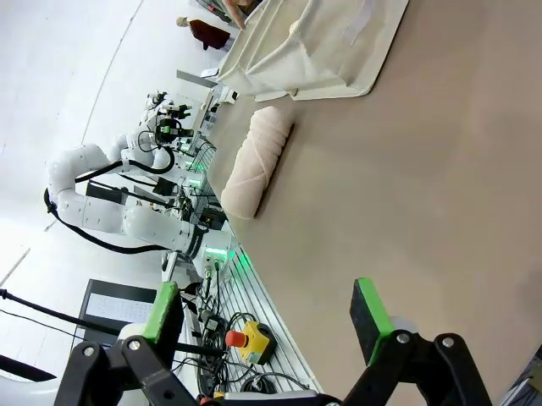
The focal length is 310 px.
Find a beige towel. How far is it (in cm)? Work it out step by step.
Position in the image: (257, 161)
Opposite edges: (234, 216), (277, 108)
Size in the image = √((277 - 234)² + (216 - 108)²) = 116 px
True size ≈ 21.6 cm
Distance = focal length × true size / size in the image = 310 × 21.6 / 116 = 57.7 cm
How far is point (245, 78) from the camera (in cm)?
66.3
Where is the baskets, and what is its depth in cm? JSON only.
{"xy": [322, 47], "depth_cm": 34.0}
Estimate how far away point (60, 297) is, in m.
3.188
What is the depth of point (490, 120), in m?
0.209
